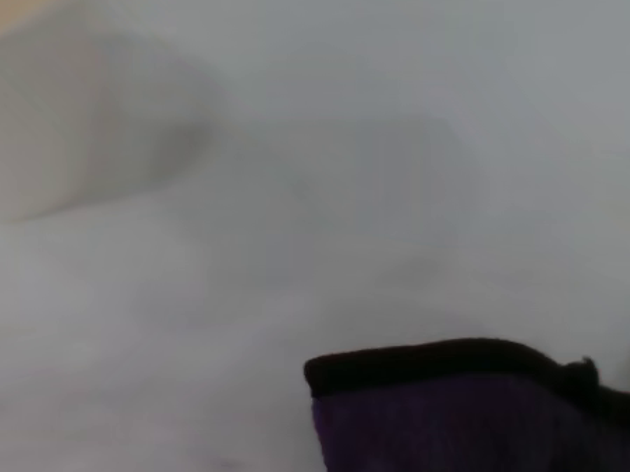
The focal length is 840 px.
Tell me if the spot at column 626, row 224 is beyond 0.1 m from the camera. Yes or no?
yes

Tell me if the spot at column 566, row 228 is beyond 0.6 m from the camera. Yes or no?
no

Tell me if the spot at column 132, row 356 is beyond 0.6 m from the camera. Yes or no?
no

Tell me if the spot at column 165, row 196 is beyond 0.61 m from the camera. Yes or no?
no

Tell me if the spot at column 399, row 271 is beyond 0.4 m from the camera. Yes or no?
no

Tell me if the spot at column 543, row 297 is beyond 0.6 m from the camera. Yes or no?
no

